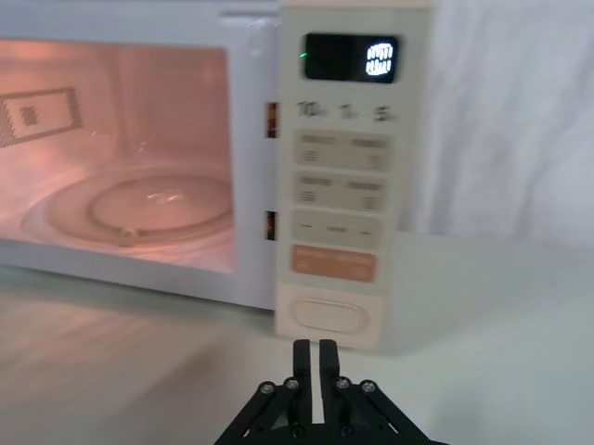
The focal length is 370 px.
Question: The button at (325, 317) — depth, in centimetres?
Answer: Approximately 28.7 centimetres

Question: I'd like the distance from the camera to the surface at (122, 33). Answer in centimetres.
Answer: Approximately 22.6 centimetres

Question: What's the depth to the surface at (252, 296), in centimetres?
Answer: Approximately 30.3 centimetres

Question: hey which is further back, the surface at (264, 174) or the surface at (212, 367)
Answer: The surface at (212, 367)

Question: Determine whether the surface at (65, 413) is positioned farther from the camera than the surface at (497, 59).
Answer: No

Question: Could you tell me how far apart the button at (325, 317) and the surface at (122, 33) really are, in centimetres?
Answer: Approximately 24.0 centimetres

